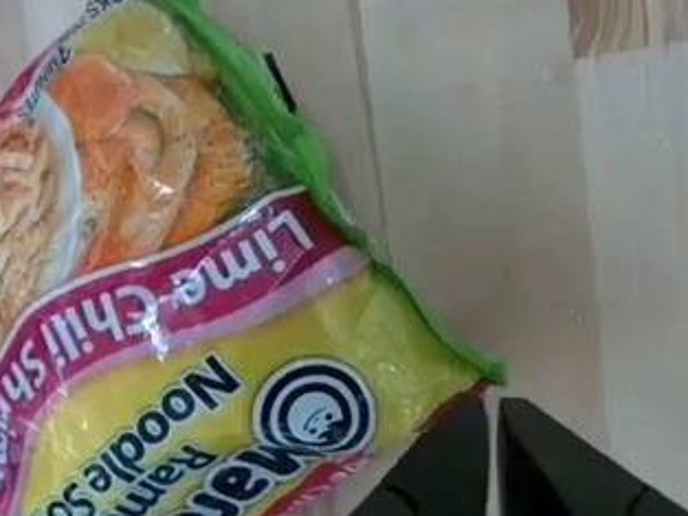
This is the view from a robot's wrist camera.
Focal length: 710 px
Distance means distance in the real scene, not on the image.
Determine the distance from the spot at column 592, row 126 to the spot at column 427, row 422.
67 mm

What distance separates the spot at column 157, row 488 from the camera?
146 mm

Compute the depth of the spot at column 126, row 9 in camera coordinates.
147 mm

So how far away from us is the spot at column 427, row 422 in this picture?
139 mm

